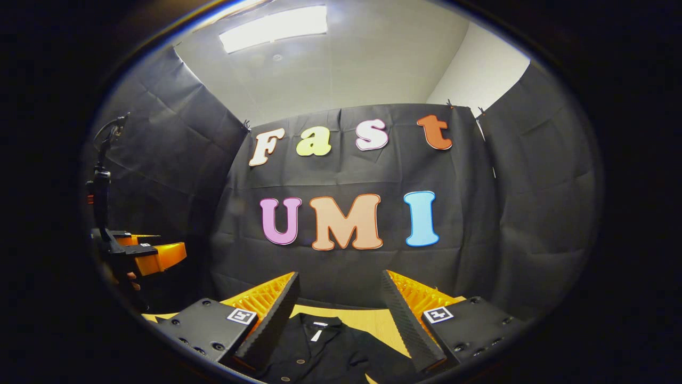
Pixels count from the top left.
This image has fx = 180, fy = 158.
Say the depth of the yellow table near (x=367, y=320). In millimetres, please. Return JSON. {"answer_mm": 585}
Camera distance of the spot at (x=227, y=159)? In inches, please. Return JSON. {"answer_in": 41.2}
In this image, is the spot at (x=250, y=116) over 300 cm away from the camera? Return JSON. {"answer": false}
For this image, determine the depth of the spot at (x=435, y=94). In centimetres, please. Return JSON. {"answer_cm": 155.4}
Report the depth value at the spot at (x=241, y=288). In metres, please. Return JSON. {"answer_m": 0.891}
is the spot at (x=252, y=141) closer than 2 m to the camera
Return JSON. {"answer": true}
